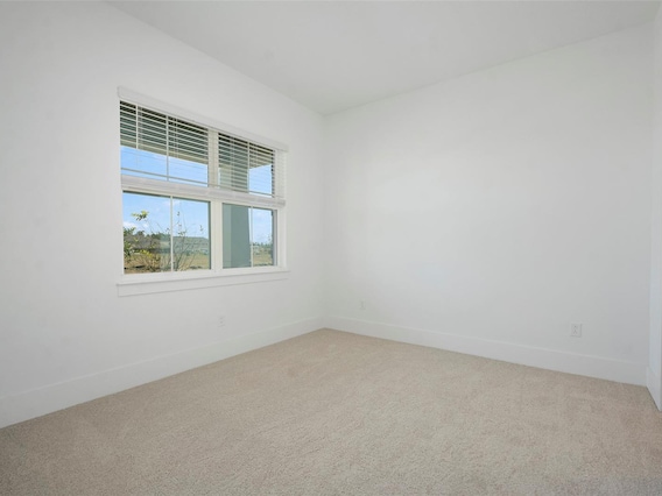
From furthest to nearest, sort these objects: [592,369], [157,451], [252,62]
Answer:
[252,62], [592,369], [157,451]

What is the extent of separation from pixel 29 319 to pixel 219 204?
5.77 ft

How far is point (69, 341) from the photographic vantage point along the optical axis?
8.18ft

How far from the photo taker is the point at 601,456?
1735mm

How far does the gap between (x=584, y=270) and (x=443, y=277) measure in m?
1.28

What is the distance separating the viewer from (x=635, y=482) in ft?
5.04

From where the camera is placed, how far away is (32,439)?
207 cm

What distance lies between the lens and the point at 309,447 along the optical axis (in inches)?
75.3

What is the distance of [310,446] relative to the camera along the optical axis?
75.7 inches

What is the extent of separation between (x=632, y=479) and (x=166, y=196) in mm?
3677

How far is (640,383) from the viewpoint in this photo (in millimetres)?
2612

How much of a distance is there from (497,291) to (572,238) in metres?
0.83

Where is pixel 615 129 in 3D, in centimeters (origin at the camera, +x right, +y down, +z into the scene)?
(240, -99, 274)

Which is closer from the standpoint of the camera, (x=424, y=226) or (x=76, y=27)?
(x=76, y=27)

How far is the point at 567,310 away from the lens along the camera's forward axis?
9.76 ft

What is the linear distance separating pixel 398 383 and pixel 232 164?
2.72 meters

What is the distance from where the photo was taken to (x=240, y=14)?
8.91ft

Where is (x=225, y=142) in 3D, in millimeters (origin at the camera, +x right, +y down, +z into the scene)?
(-1094, -1103, 3616)

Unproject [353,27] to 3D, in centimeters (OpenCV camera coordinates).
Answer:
(19, -184, 283)

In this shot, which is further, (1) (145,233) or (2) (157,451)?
(1) (145,233)

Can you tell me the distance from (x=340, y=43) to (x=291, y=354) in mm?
3040

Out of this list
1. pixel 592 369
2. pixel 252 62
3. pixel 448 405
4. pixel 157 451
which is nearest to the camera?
pixel 157 451

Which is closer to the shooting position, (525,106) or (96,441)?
(96,441)
